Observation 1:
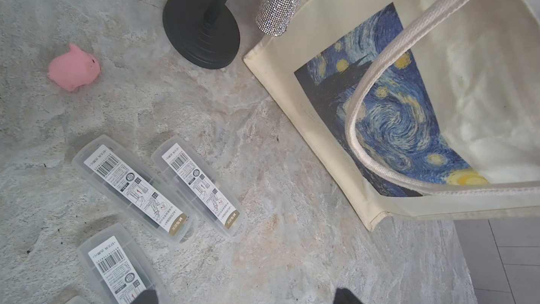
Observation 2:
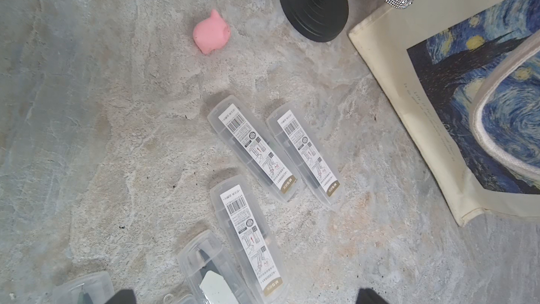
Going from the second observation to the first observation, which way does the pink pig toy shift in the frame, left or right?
left
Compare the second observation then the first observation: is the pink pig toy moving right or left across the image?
left
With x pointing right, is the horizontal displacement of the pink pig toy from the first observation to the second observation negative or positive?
positive
